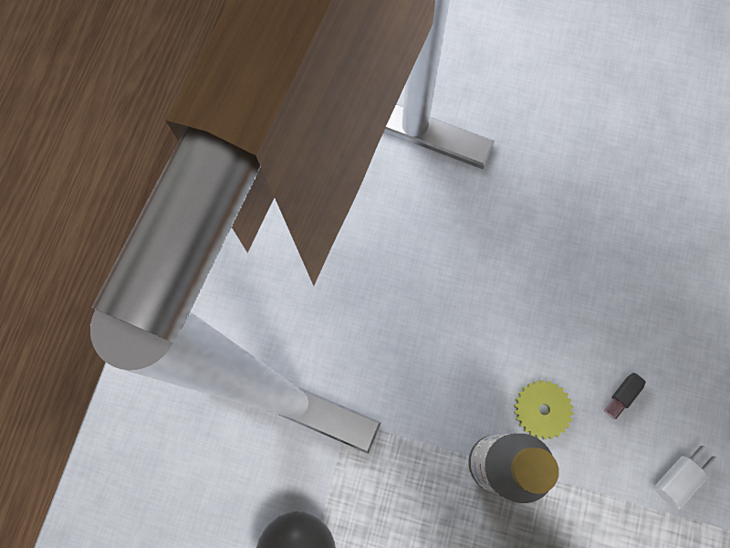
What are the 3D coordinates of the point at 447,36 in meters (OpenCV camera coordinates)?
(0.088, -0.253, 0.716)

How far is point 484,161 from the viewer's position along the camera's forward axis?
2.192 feet

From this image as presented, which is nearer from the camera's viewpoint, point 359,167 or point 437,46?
point 359,167

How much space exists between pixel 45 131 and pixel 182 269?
1.650m

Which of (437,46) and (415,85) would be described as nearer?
(437,46)

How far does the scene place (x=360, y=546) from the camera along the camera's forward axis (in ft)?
1.947

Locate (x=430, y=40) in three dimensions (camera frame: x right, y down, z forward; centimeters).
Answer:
(5.0, -17.8, 51.3)

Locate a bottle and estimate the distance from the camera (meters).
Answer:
(514, 467), 0.461 meters

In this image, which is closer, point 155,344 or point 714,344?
point 155,344

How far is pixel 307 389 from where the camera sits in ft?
2.060

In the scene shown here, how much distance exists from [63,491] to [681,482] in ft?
1.797

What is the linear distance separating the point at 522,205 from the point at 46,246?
127.2 centimetres

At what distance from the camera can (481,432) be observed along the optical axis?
61.7 centimetres

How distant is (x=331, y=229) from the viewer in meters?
0.357

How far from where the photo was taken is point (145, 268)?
0.196 metres

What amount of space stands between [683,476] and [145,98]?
4.855ft

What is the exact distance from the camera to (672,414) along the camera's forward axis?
2.028 feet

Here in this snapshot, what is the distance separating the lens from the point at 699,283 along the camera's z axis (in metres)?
0.647
